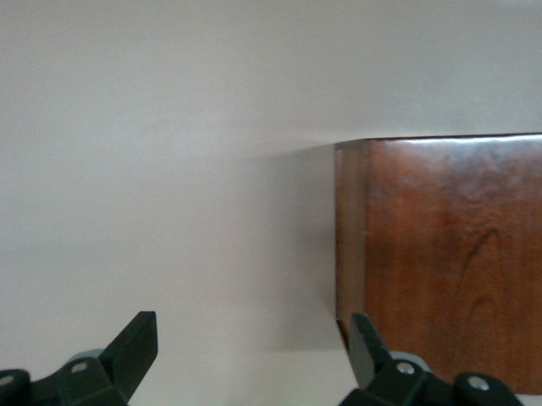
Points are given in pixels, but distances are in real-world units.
The segment joining pixel (40,319) and pixel (334,246) has a length of 60.4 centimetres.
Depth-wise, of pixel (41,24) and pixel (40,319), the nearer is pixel (41,24).
The range from the camera to pixel (240,337) is 65.5 centimetres.
Seen from the camera, pixel (131,24) lies at a depth of 56.4 centimetres.
The vector from pixel (240,337) to pixel (41,24) has a length of 67.7 centimetres.
From the lens, pixel (334,246) is about 62.2 centimetres away.
Measured from the camera, pixel (258,15) is 55.9 centimetres away.
From where the picture was taken, pixel (13,74) is about 58.0 centimetres away.
